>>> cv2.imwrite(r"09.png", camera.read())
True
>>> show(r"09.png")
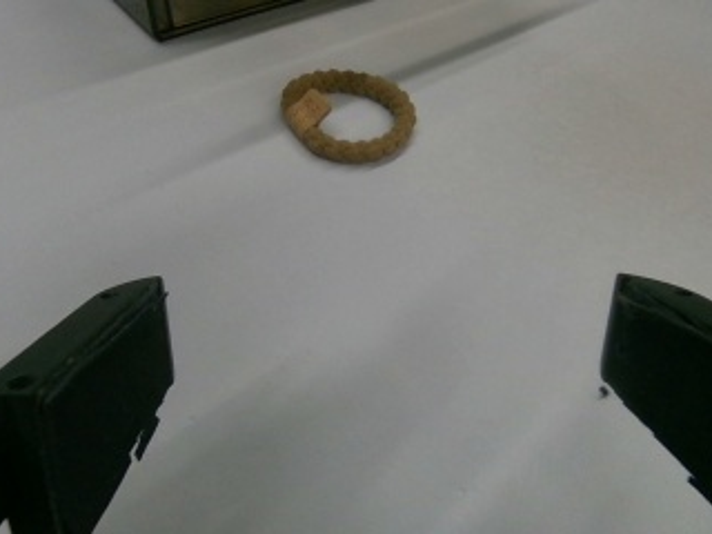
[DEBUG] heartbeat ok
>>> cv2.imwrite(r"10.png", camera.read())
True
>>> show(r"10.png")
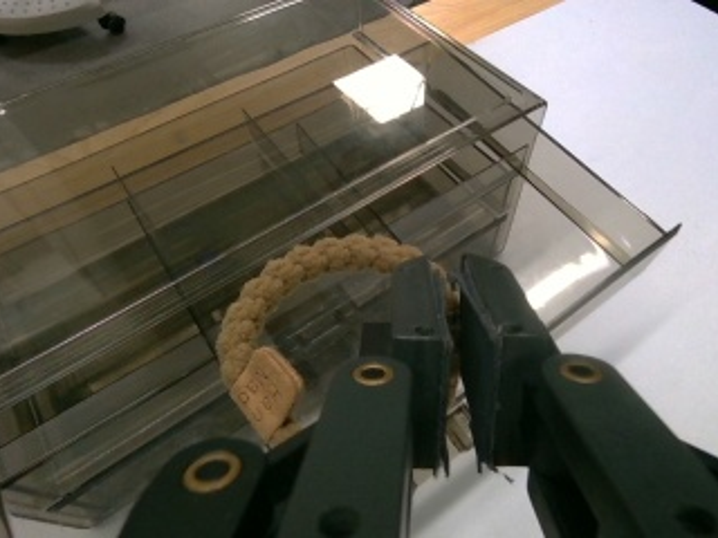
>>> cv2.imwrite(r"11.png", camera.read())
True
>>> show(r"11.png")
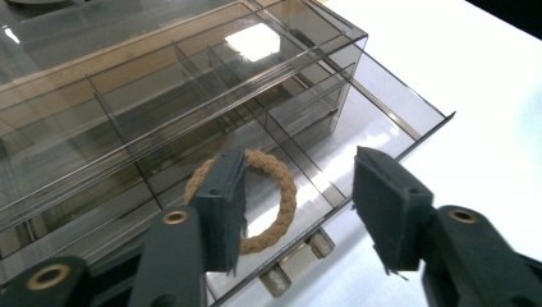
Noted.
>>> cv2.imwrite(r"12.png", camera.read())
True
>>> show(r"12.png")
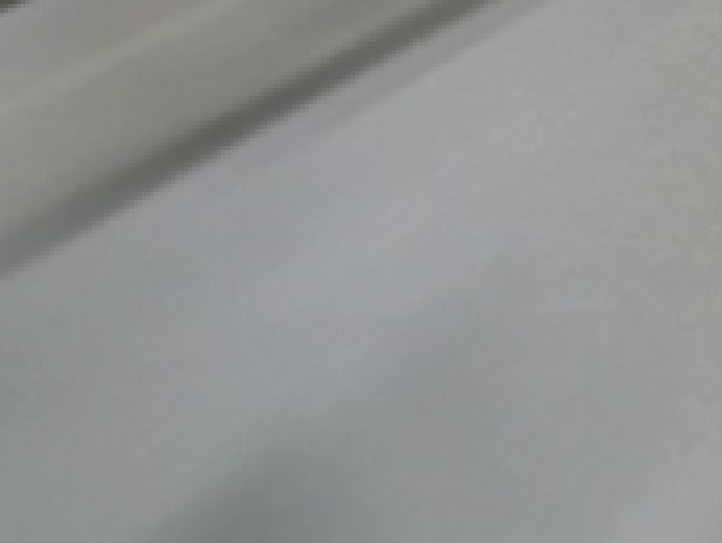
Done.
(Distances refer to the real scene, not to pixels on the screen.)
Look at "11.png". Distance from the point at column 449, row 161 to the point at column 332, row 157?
About 4.2 inches, straight-line.
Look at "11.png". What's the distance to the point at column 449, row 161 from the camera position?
Somewhere near 9.8 inches.
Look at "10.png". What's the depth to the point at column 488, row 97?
The point at column 488, row 97 sits about 7.8 inches away.
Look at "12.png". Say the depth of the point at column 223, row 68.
Looks like 8.1 inches.
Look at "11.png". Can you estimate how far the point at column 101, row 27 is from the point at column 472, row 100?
Roughly 13.7 inches in a straight line.
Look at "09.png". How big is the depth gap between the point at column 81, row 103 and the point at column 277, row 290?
It's 1.5 inches deeper.
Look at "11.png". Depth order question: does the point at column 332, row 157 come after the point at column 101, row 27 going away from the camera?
Yes.
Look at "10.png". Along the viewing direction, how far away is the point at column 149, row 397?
Roughly 6.6 inches.
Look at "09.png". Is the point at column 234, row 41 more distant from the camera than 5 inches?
Yes.
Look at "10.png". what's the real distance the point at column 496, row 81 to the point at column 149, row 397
The distance is about 6.9 inches.
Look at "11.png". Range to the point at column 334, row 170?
The camera is 9.4 inches from the point at column 334, row 170.
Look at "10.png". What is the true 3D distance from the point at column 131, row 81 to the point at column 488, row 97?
I'd say 6.4 inches.
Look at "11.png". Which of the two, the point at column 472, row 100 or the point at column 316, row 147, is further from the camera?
The point at column 472, row 100 sits farther back.
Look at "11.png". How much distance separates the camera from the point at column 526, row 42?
Estimated at 13.6 inches.
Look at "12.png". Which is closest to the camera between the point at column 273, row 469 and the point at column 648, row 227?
It's the point at column 273, row 469.
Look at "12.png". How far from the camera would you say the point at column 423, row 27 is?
8.6 inches, roughly.
